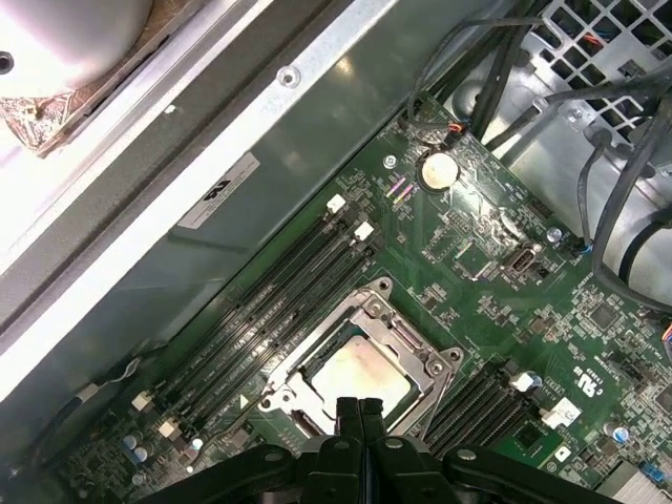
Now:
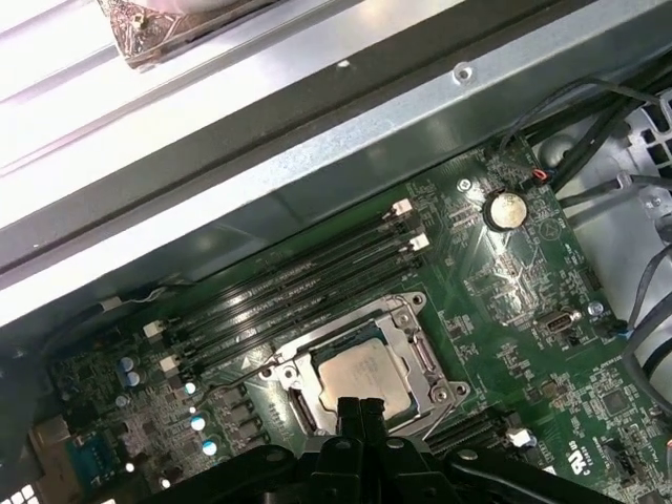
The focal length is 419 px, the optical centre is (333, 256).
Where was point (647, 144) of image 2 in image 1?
[549, 63]
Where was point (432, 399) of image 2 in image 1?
[429, 374]
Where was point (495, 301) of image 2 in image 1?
[457, 261]
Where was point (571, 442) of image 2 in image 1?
[575, 368]
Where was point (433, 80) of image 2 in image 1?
[260, 95]
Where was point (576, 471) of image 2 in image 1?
[590, 394]
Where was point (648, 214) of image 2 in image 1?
[574, 128]
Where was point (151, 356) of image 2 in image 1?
[152, 426]
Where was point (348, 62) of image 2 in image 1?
[173, 106]
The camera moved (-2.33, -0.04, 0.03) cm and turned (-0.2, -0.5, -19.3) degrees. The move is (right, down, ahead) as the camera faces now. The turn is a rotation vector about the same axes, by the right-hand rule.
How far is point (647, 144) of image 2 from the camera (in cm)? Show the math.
Match in image 1: (549, 63)
Lens distortion: small
With the camera's turn undone = (549, 63) rotated by (0.2, 0.5, 19.3) degrees = (606, 144)
Parallax in x = 606 - 647 = -41 px
Pixels from centre = 606 - 333 = 273 px
Depth = (focal length * move right - pixels from centre * move ahead) / parallax = (419 * (-2.33) - 273 * 0.03) / (-41) = (-976.27 - 8.19) / (-41) = -984.46 / (-41) = 24.0 cm
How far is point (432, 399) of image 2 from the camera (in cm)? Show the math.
Match in image 1: (429, 374)
Lens distortion: small
With the camera's turn undone = (429, 374) rotated by (0.2, 0.5, 19.3) degrees = (388, 398)
Parallax in x = 388 - 432 = -44 px
Pixels from centre = 388 - 333 = 55 px
Depth = (focal length * move right - pixels from centre * move ahead) / parallax = (419 * (-2.33) - 55 * 0.03) / (-44) = (-976.27 - 1.65) / (-44) = -977.92 / (-44) = 22.2 cm
